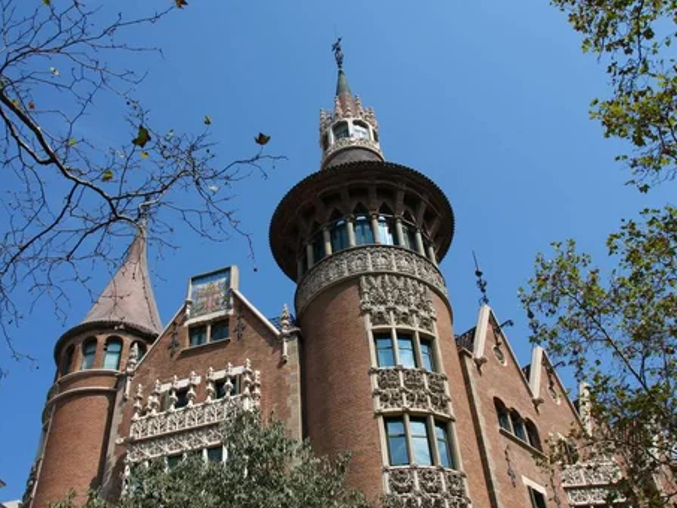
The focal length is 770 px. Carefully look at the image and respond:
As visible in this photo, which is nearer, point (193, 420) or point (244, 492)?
point (244, 492)

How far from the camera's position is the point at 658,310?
1708cm

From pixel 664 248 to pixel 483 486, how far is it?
8.89 metres

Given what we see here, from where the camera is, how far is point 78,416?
26.6m

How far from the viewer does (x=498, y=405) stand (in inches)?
992

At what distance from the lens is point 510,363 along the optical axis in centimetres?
2811

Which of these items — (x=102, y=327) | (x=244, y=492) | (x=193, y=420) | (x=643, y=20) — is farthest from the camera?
(x=102, y=327)

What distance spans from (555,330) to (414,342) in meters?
5.76

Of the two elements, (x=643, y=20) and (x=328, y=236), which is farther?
(x=328, y=236)

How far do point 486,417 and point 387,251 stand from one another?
245 inches

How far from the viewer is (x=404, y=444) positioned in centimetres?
2098

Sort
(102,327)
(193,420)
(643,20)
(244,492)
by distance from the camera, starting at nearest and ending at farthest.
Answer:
(643,20)
(244,492)
(193,420)
(102,327)

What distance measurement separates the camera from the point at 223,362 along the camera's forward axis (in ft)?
84.5

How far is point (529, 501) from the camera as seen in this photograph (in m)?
22.8

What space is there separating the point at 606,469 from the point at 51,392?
65.3 ft

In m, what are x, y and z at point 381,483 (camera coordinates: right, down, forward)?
(1.11, 5.89, 19.85)

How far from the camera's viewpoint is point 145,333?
97.9 ft

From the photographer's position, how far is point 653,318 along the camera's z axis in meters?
17.3

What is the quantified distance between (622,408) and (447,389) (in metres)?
6.12

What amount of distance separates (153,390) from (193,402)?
1.95m

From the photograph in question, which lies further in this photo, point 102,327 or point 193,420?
point 102,327

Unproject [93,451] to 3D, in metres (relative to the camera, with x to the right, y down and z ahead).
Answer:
(-8.22, 6.64, 25.67)

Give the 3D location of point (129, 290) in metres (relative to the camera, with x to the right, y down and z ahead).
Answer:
(-8.45, 1.48, 31.04)
